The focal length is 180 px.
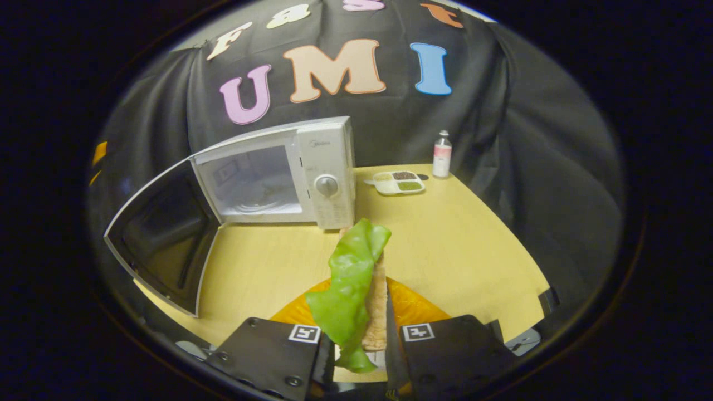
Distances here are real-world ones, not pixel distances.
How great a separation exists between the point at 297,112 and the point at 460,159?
78.2 cm

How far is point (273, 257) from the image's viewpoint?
346mm

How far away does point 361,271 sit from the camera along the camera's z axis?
0.326ft

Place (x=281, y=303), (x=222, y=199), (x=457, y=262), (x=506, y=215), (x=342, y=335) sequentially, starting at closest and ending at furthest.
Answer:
(x=342, y=335) < (x=281, y=303) < (x=457, y=262) < (x=222, y=199) < (x=506, y=215)

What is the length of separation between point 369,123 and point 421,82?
0.30 m

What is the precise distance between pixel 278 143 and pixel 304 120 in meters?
0.40

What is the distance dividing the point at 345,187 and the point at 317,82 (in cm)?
54.0

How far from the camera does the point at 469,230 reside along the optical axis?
39.0 cm

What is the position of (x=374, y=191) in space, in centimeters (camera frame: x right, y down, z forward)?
(5.6, -4.9, 58.6)

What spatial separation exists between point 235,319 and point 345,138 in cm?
44.2

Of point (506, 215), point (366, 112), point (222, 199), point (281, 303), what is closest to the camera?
point (281, 303)

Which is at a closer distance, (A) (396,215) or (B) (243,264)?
(B) (243,264)

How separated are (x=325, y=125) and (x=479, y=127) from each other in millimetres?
778

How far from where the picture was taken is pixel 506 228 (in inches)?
14.84

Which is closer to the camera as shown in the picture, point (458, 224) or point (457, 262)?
point (457, 262)

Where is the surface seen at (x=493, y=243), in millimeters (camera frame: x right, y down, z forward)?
(335, 109, 336)

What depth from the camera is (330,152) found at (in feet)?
1.02

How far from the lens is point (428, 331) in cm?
6.1

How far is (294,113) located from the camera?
60.6 centimetres

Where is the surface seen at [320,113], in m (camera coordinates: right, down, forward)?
(-0.146, -0.406, 0.611)

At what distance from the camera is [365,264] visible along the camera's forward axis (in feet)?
0.34

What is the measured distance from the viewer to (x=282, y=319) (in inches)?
2.95

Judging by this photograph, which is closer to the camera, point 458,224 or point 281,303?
point 281,303
